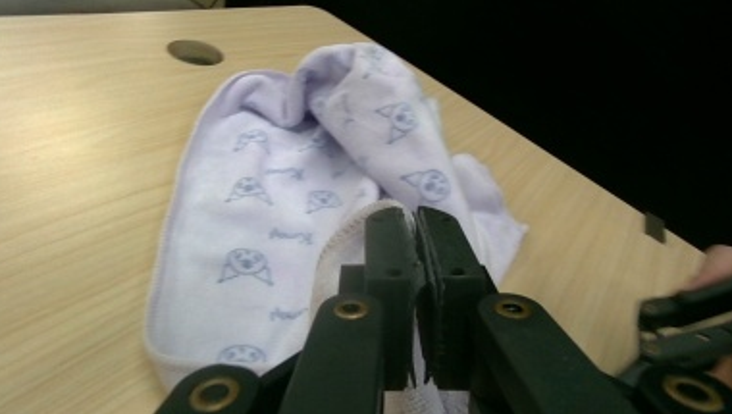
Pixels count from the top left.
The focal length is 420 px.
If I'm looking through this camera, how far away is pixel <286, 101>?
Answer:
About 33.1 centimeters
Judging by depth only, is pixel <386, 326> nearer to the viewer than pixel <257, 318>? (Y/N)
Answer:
Y
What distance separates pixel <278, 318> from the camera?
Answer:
About 21.5 centimeters
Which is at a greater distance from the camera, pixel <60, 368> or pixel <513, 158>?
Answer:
Pixel <513, 158>
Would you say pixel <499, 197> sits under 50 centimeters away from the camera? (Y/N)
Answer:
Y
